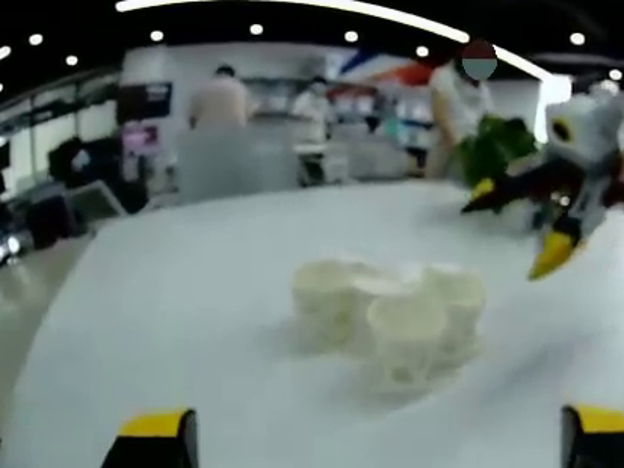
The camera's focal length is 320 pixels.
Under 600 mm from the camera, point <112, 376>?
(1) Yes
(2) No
(1) Yes
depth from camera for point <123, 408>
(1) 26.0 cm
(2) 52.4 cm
(1) 26.0 cm
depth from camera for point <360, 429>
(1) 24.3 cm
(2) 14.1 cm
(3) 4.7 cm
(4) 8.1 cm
(1) 24.3 cm
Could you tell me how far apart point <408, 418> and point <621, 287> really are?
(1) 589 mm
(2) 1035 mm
(1) 589 mm
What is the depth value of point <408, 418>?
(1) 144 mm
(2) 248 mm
(2) 248 mm
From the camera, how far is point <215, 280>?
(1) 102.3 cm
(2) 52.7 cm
(2) 52.7 cm
